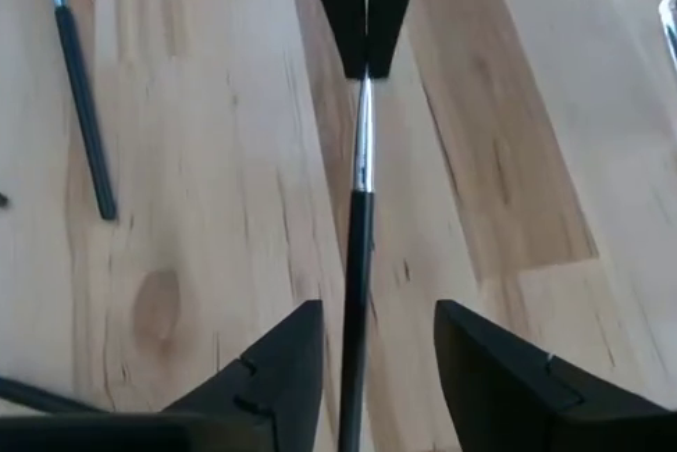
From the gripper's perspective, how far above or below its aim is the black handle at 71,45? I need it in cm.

Up by 6.7 centimetres

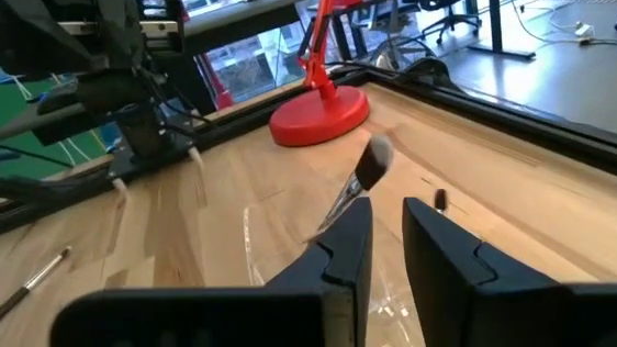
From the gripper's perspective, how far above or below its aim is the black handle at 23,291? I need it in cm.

Down by 18.7 centimetres

